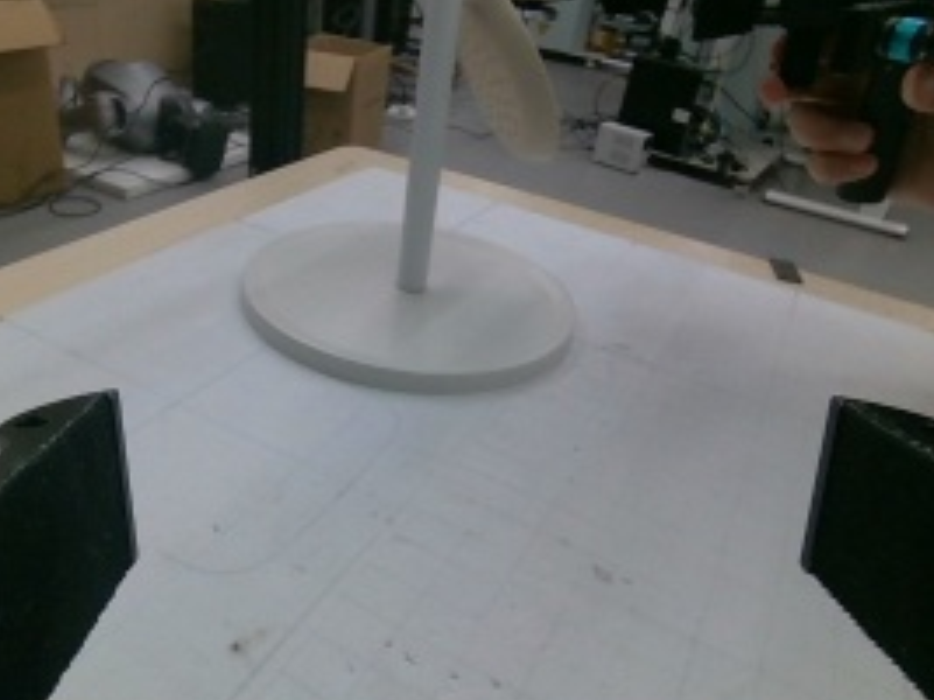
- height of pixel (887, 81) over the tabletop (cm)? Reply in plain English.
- Relative to the tabletop, the height of pixel (887, 81) is 17.3 centimeters.
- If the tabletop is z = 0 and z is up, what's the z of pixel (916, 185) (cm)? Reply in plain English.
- Relative to the tabletop, the height of pixel (916, 185) is 12.6 centimeters.
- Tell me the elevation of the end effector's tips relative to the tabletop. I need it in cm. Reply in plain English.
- To bring its tips level with the tabletop, the hand must descend 15.1 centimeters.
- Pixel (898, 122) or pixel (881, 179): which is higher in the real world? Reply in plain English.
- The one that's higher is pixel (898, 122).
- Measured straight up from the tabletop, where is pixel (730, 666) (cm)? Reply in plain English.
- Relative to the tabletop, the height of pixel (730, 666) is 0.0 centimeters.
